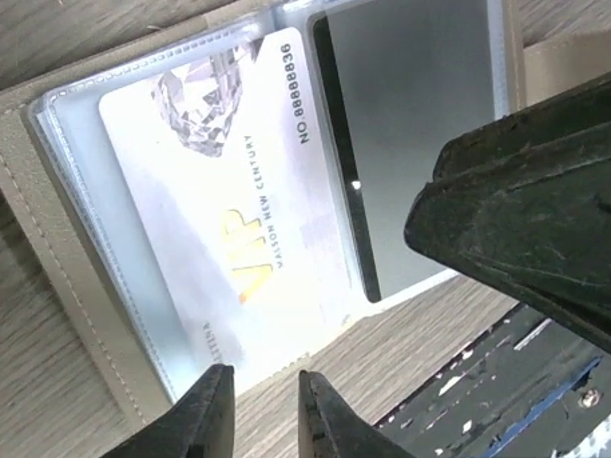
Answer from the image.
What's the z-distance of the credit card at (211, 127) from the camera? Answer in a sentence. That's 13.8 centimeters.
Set the gripper width for the credit card at (211, 127): how wide is it? Tell me briefly. About 5.1 centimeters across.
